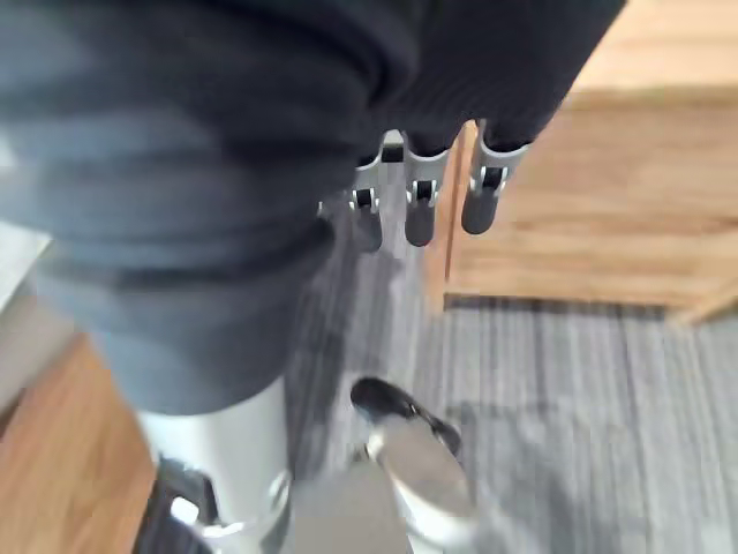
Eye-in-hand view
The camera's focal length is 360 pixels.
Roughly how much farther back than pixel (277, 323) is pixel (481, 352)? 0.649m
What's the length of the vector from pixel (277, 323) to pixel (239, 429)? 0.056m
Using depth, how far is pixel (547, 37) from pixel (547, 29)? 0.002m
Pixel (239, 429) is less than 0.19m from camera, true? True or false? True
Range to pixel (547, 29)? 0.069m
